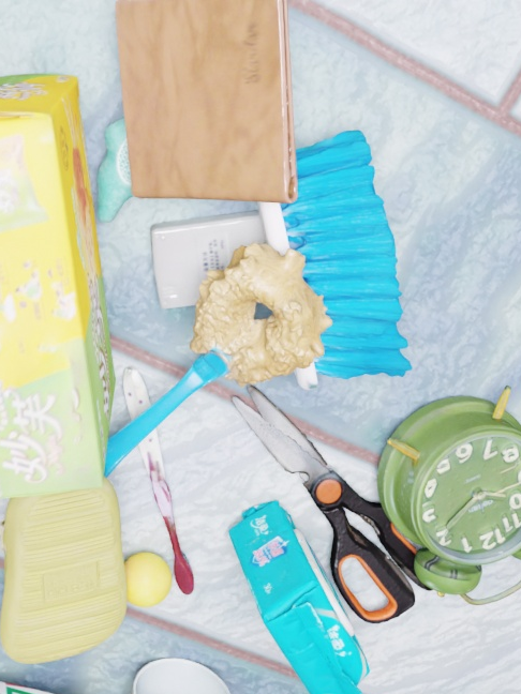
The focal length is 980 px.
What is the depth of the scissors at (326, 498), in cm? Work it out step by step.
Opposite edges: (254, 385), (386, 621)
Real span parallel to the image plane: about 20.0 cm
Span in the image = sqrt((386 - 254)^2 + (621 - 385)^2) = 270 px
Distance = focal length * real span / span in the image = 980 * 20.0 / 270 = 72.6 cm
